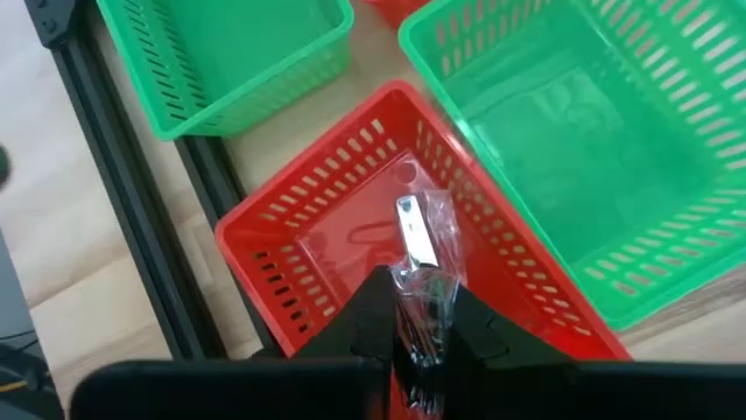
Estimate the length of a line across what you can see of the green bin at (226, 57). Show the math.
Physical span ≈ 11.0 cm
Opposite edges: (128, 70), (342, 70)
Apparent span = 342 − 128 = 214 px
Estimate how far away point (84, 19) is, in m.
0.245
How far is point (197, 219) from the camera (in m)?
0.241
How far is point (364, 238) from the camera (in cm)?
21.8
